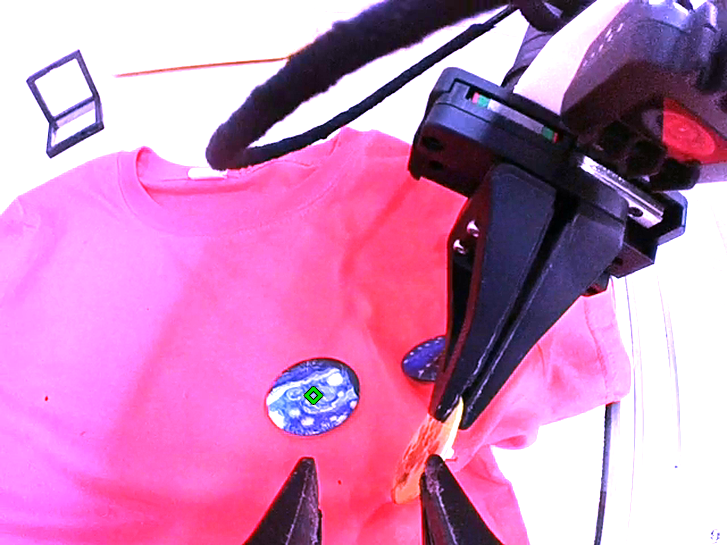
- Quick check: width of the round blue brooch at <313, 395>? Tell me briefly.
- Best guess: 4.5 centimeters.
